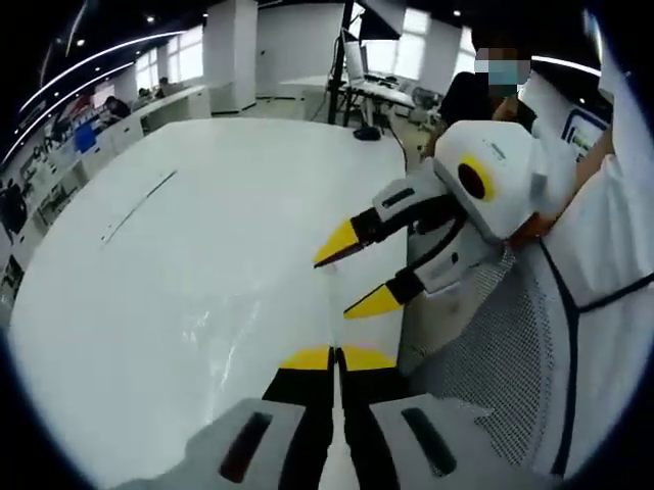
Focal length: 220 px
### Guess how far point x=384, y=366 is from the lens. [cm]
8.0 centimeters

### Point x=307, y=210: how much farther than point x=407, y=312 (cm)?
10.6 centimeters

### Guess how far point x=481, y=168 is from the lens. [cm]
9.6 centimeters

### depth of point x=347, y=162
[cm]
51.7 centimeters

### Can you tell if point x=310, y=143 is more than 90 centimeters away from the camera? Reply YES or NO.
NO

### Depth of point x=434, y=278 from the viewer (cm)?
14.4 centimeters

